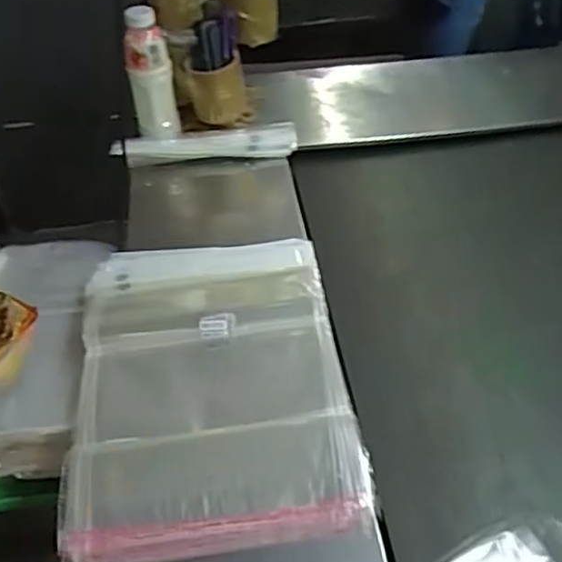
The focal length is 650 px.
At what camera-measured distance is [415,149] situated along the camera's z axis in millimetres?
1022

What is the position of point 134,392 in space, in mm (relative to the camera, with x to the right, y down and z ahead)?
(-155, 116, 706)

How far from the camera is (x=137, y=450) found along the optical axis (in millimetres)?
658

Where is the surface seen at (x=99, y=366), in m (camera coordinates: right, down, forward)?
(-0.198, 0.093, 0.728)

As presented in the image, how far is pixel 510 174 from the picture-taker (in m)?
0.935

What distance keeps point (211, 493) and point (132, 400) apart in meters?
0.136

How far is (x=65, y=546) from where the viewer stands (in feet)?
1.963

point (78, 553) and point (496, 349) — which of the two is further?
point (496, 349)

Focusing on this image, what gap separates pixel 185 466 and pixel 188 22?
2.065 ft

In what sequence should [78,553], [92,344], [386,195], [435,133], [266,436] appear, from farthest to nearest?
1. [435,133]
2. [386,195]
3. [92,344]
4. [266,436]
5. [78,553]

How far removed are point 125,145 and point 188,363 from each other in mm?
395

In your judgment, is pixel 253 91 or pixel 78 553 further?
pixel 253 91

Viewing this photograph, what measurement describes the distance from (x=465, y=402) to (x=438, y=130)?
0.481 m

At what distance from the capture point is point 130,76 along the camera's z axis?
0.932 metres

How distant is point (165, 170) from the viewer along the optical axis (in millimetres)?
987

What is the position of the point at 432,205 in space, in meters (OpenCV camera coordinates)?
(0.209, -0.105, 0.898)

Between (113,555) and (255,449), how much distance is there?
0.153 metres

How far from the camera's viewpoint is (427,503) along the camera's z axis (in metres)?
0.697

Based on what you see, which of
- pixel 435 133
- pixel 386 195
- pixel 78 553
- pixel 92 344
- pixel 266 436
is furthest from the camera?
pixel 435 133

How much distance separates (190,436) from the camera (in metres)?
0.664

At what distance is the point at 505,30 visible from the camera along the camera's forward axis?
4.545 ft

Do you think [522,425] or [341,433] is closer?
[341,433]

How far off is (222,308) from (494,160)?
0.492 meters
